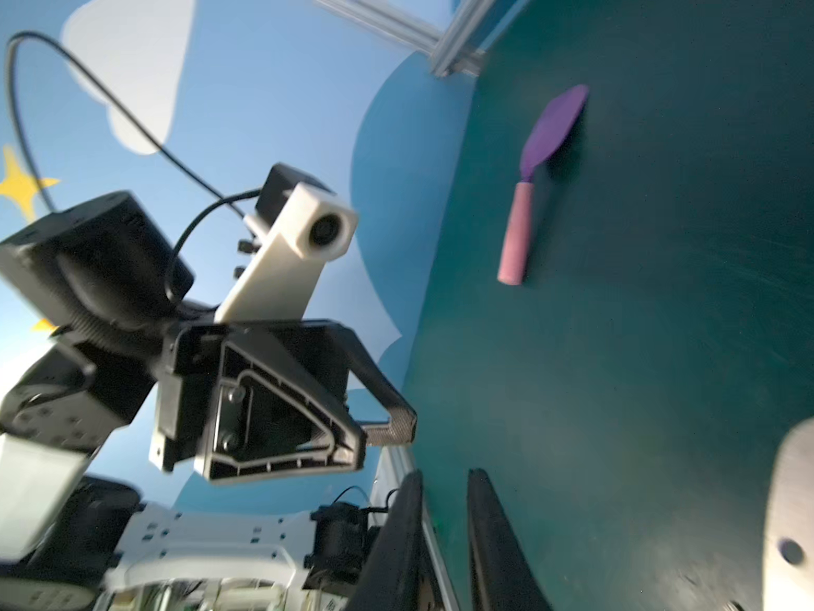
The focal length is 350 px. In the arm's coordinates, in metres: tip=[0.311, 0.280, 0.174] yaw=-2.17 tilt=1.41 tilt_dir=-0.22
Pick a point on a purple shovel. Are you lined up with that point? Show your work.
Purple shovel: at (558, 118)
Spot straight below the gripper: (790, 523)
Error right in the picture ≈ -0.007 m
Error up in the picture ≈ 0.319 m
Picture right, in the arm's axes = (cos(yaw), sin(yaw)) = (cos(-2.17), sin(-2.17)) = (-0.564, -0.826)
Picture up, in the arm's axes = (-sin(yaw), cos(yaw)) = (0.826, -0.564)
Move = error right × picture right + error up × picture up = -0.007 × (-0.564, -0.826) + 0.319 × (0.826, -0.564) = (0.267, -0.174) m
New position = tip + move = (0.311, 0.280) + (0.267, -0.174) = (0.578, 0.106) m
Length of the move = √(0.267² + (-0.174)²) = 0.319 m
Lined up (within 0.02 m)? 0.319 ≥ 0.02, so no
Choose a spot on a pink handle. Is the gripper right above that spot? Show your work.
Pink handle: at (519, 223)
Spot straight below the gripper: (790, 523)
Error right in the picture ≈ -0.089 m
Error up in the picture ≈ 0.260 m
Picture right, in the arm's axes = (cos(yaw), sin(yaw)) = (cos(-2.17), sin(-2.17)) = (-0.564, -0.826)
Picture up, in the arm's axes = (-sin(yaw), cos(yaw)) = (0.826, -0.564)
Move = error right × picture right + error up × picture up = -0.089 × (-0.564, -0.826) + 0.260 × (0.826, -0.564) = (0.265, -0.073) m
New position = tip + move = (0.311, 0.280) + (0.265, -0.073) = (0.576, 0.207) m
Length of the move = √(0.265² + (-0.073)²) = 0.275 m
Lined up (within 0.02 m)? 0.275 ≥ 0.02, so no
